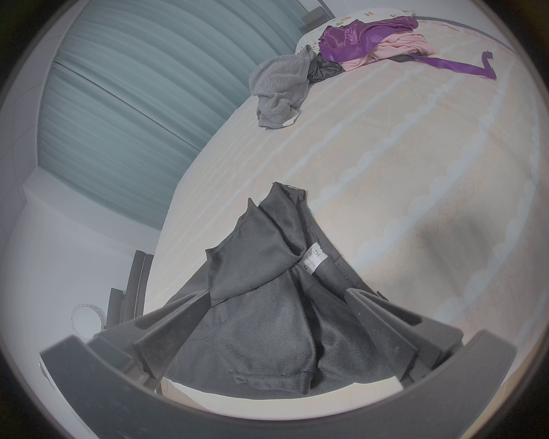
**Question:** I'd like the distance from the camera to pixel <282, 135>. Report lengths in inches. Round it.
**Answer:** ~11 inches.

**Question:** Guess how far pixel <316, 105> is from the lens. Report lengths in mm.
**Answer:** ~249 millimeters.

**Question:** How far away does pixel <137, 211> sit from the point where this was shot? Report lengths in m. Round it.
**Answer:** ~1.70 meters.

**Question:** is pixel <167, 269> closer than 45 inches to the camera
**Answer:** Yes.

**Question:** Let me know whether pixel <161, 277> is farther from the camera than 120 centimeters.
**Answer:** No.

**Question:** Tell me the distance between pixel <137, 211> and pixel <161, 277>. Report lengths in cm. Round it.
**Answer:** ~200 centimeters.

